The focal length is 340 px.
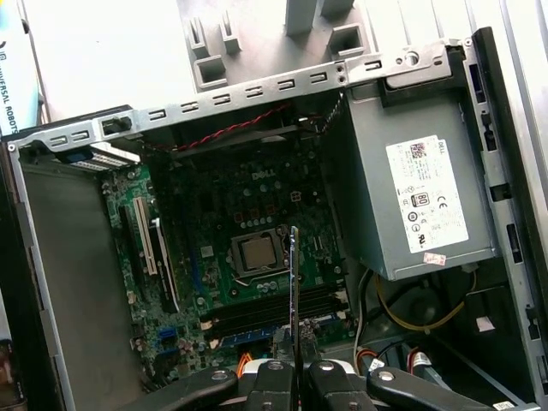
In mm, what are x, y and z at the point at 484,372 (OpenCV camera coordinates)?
(194, 148, 307)

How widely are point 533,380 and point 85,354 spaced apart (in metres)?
0.34

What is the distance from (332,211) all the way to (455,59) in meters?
0.19

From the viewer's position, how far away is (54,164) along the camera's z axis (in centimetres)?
30.0

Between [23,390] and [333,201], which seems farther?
[333,201]

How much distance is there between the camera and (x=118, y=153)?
1.057 feet

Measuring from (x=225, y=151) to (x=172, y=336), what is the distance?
0.739ft

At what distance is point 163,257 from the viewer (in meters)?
0.31

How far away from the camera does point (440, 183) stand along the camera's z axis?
0.24 m

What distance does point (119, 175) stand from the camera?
382 mm

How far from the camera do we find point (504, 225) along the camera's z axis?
0.747 ft

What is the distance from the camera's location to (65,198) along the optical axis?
316 millimetres

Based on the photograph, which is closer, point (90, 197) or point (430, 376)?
point (430, 376)

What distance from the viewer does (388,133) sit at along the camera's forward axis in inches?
9.38

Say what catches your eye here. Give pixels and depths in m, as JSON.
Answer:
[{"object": "shiny CPU socket", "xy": [258, 251], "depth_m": 0.374}, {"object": "green motherboard", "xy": [215, 215], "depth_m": 0.380}, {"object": "grey power supply", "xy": [411, 197], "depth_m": 0.238}]

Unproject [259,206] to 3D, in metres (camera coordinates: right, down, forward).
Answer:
(-0.014, -0.004, 0.379)

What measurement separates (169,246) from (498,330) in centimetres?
27.1

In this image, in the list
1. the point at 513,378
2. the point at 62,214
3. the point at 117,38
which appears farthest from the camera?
the point at 117,38
